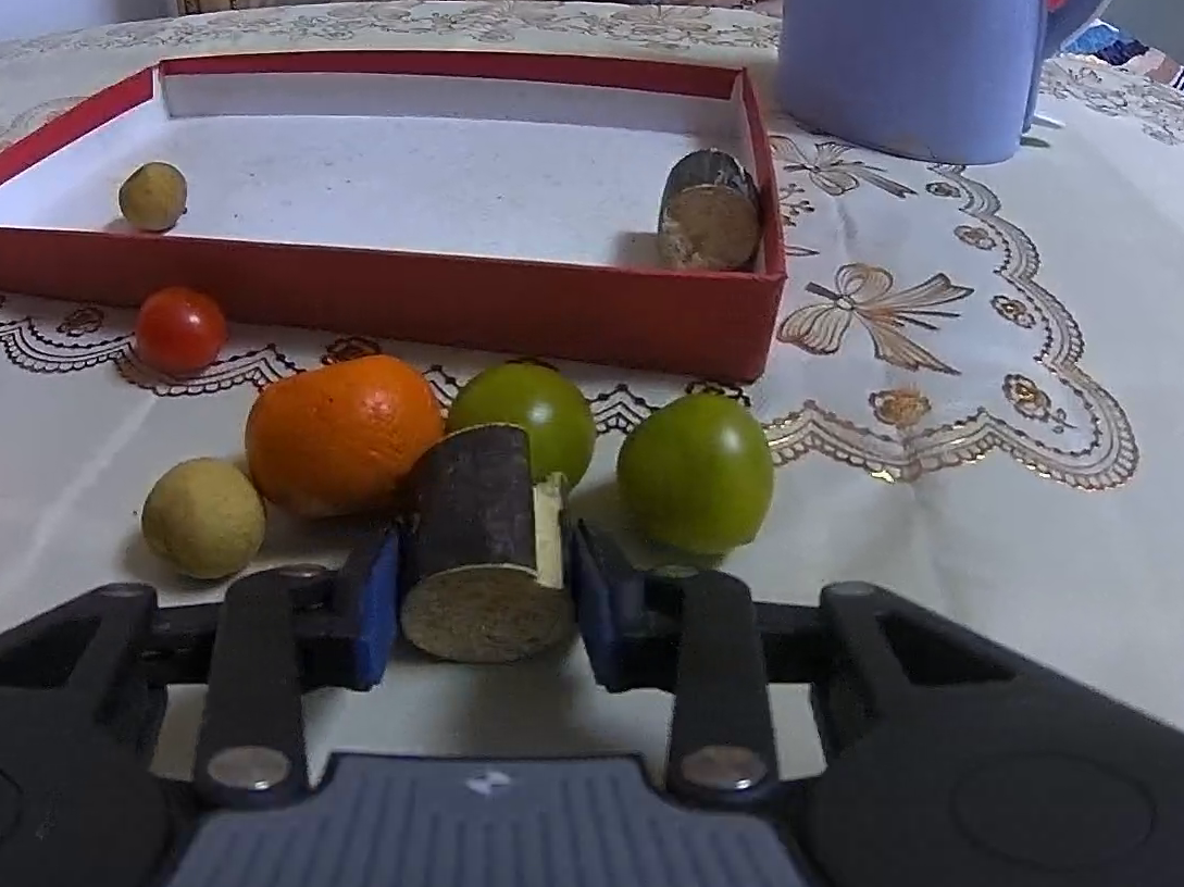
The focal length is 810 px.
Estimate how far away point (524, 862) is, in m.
0.047
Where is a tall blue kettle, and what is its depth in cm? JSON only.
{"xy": [917, 24], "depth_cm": 33.7}
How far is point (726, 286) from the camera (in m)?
0.204
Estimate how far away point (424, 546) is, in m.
0.129
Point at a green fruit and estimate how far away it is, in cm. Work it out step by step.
Pixel: (699, 465)
Edge pixels: (663, 406), (733, 547)
Size in pixels = √((733 - 663)² + (547 - 406)²) = 157 px
True size ≈ 3.4 cm
Distance from the camera = focal length · true size / size in pixels = 810 · 3.4 / 157 = 17.5 cm
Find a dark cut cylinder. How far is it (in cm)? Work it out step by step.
Pixel: (487, 598)
Edge pixels: (411, 551), (559, 537)
Size in pixels = √((559 - 411)² + (551 - 537)²) = 149 px
True size ≈ 2.4 cm
Distance from the camera = focal length · true size / size in pixels = 810 · 2.4 / 149 = 13.0 cm
